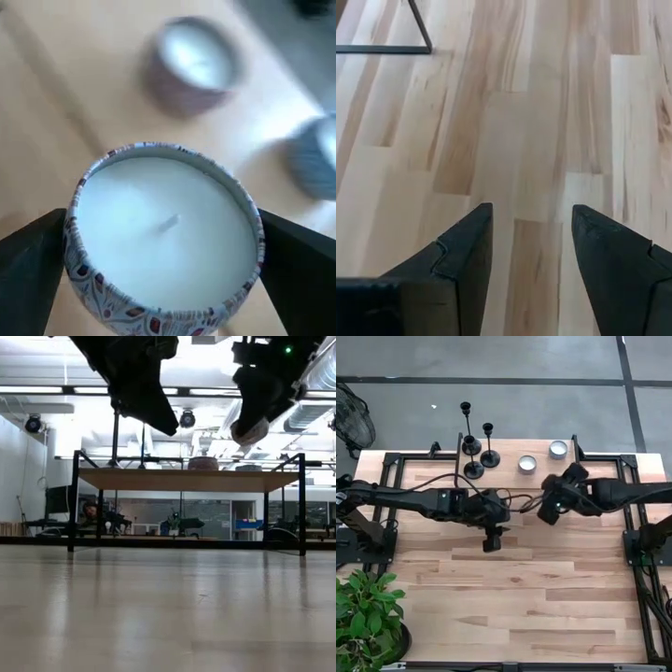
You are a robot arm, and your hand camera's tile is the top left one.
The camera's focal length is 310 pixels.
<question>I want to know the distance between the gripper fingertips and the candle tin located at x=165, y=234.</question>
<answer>0.7in.</answer>
